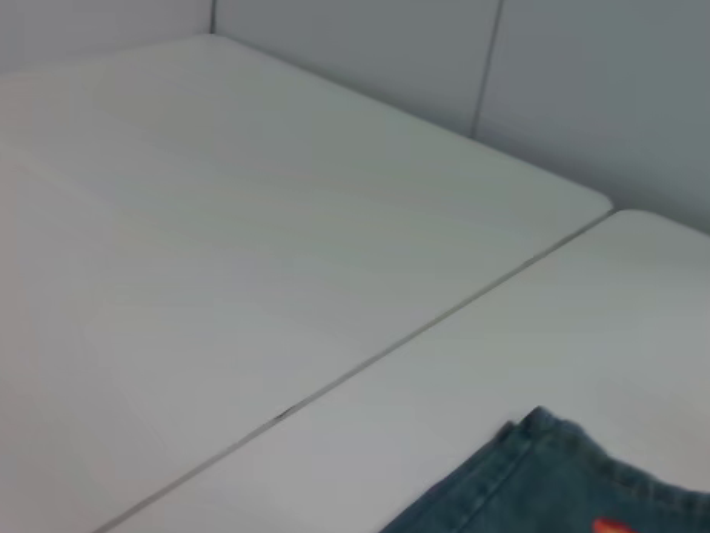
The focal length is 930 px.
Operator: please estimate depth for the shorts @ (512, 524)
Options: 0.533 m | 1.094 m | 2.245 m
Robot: 0.533 m
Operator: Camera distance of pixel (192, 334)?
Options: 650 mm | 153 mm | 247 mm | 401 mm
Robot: 650 mm
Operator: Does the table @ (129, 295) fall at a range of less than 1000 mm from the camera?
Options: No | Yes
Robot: Yes
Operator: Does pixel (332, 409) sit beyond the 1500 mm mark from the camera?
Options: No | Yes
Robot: No
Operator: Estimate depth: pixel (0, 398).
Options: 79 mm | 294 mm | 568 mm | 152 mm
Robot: 568 mm
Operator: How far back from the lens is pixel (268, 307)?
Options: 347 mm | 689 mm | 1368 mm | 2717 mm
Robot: 689 mm
